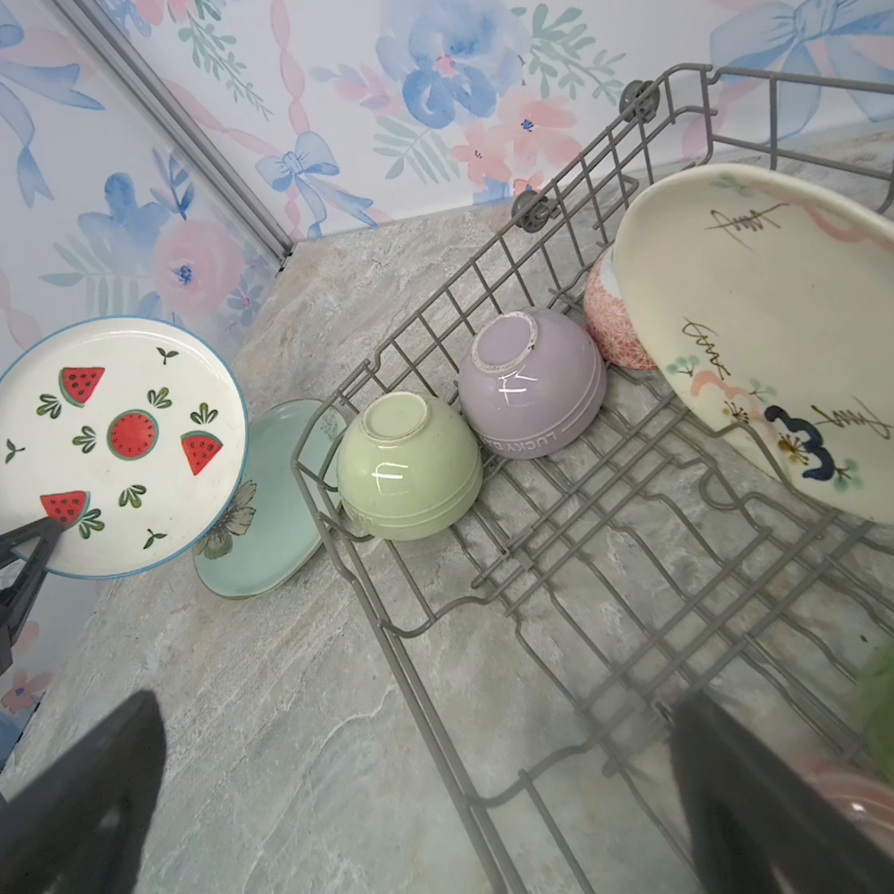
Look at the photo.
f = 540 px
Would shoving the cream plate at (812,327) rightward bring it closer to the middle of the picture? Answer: No.
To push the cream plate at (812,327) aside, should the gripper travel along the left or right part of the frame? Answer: Right.
